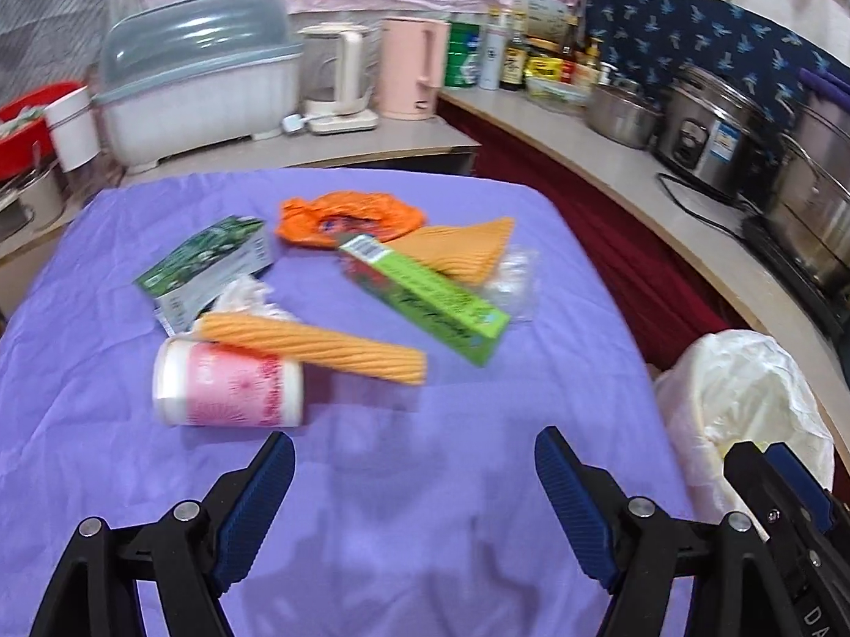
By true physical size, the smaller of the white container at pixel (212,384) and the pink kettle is the white container.
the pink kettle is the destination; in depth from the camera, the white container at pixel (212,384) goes farther
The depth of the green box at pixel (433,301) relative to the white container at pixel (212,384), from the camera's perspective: farther.
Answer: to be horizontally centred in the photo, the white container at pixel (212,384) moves right.
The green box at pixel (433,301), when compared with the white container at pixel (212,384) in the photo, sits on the right.
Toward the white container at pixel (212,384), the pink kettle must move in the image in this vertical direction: down.
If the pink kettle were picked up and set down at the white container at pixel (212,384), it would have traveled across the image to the left.
